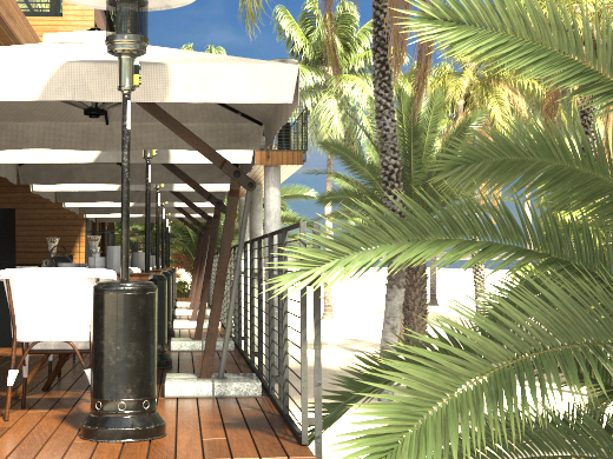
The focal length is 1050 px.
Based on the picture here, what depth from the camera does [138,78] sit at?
502 centimetres

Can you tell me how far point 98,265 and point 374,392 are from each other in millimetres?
2192

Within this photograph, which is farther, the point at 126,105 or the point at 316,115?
the point at 316,115

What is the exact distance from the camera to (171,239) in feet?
122

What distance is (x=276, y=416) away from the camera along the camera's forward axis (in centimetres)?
562

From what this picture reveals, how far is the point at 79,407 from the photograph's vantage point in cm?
594

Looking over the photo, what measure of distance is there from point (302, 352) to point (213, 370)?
3.42 meters

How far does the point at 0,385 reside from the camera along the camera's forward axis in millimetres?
7030

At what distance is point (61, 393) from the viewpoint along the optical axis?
6582 mm

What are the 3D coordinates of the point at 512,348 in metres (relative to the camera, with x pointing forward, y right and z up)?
(3.35, 0.64, -0.37)

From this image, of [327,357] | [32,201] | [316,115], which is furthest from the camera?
[316,115]

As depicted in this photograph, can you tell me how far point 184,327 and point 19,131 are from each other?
5.71 metres

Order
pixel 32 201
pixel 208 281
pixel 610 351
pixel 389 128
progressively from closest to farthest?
1. pixel 610 351
2. pixel 208 281
3. pixel 389 128
4. pixel 32 201

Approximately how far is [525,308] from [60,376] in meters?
4.78

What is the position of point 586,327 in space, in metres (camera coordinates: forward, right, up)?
(3.52, 0.92, -0.32)

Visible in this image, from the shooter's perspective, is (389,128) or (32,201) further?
(32,201)

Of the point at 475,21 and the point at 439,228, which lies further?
the point at 439,228

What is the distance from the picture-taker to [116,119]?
25.5 ft

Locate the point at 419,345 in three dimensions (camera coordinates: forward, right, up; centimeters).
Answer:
(526, 56, -57)

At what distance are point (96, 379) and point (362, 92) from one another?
46.8 metres

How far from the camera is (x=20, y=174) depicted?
36.2 feet

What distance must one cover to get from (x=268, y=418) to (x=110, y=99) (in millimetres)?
1872

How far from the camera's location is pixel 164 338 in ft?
27.0
